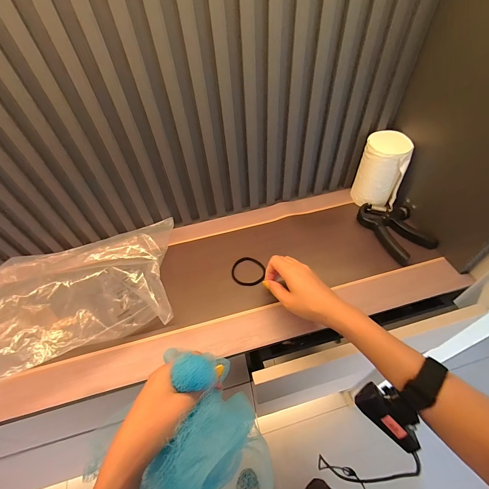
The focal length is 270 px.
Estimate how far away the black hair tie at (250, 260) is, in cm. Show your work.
Edges: (230, 272), (265, 272)
Real size ≈ 6.4 cm
Size in the image = 265 − 230 = 35 px
Depth = focal length × real size / size in the image = 270 × 6.4 / 35 = 49.4 cm
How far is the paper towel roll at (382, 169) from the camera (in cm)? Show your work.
Edges: (394, 130), (371, 205)
Real size ≈ 15.5 cm
Size in the image = √((394 − 371)² + (205 − 130)²) = 78 px
Depth = focal length × real size / size in the image = 270 × 15.5 / 78 = 53.7 cm
